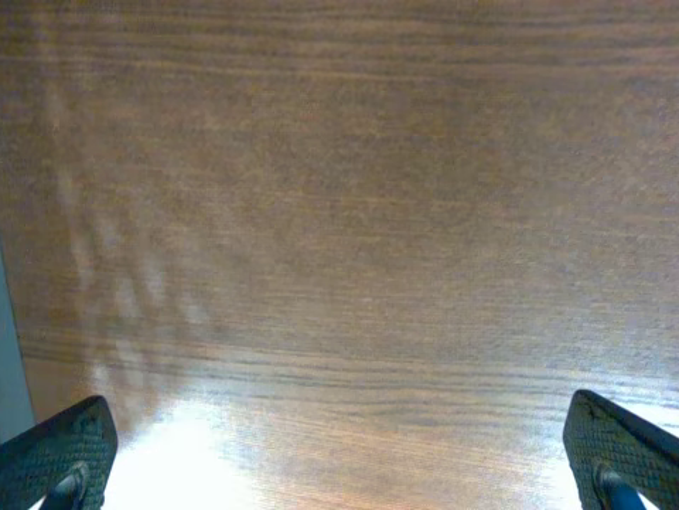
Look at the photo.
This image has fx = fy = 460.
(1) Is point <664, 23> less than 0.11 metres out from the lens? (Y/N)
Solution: N
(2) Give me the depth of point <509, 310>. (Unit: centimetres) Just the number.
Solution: 21.3
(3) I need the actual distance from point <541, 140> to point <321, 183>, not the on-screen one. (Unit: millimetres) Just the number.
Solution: 97
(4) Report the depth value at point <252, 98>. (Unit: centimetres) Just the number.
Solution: 21.2
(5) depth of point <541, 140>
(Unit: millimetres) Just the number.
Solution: 191
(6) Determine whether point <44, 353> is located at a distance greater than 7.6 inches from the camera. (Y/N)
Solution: Y
